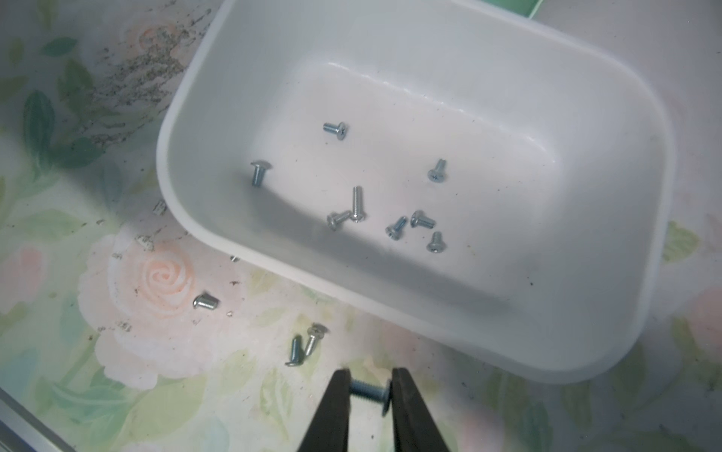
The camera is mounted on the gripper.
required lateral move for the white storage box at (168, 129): left
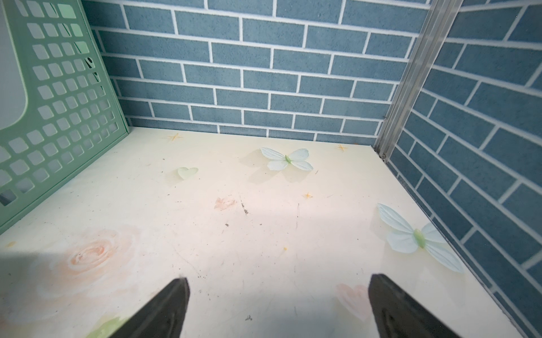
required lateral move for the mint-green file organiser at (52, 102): left
